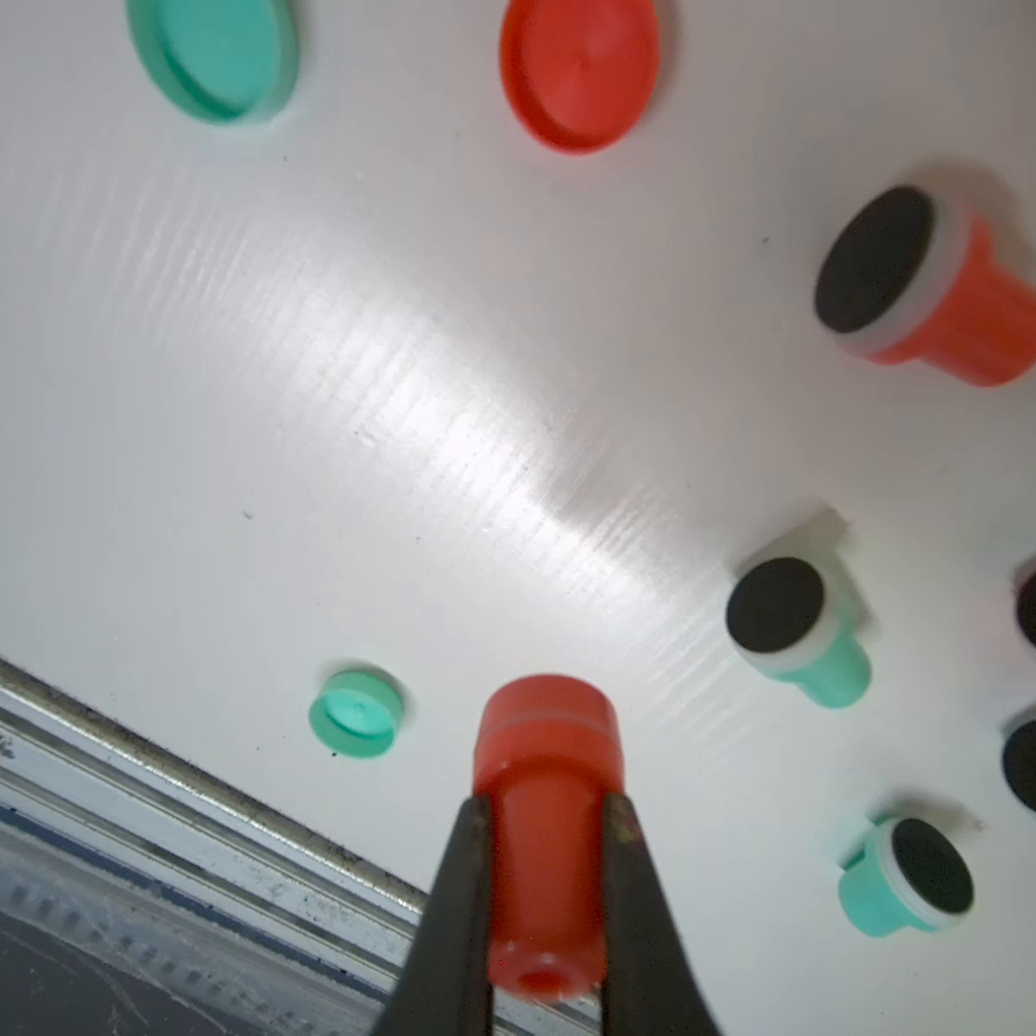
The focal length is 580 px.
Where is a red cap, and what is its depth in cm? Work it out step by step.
Pixel: (580, 48)
Edges: (502, 76), (656, 76)
Size in the image = 656 - 502 = 154 px
Actual size ~ 2.6 cm
Depth = focal length * actual size / size in the image = 580 * 2.6 / 154 = 9.8 cm
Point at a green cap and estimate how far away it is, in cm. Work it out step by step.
Pixel: (356, 714)
Edges: (317, 698), (397, 730)
Size in the image = sqrt((397 - 317)**2 + (730 - 698)**2) = 86 px
Actual size ~ 2.6 cm
Depth = focal length * actual size / size in the image = 580 * 2.6 / 86 = 17.5 cm
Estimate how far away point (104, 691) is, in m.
0.181
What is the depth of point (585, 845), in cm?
8.0
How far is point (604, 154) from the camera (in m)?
0.107
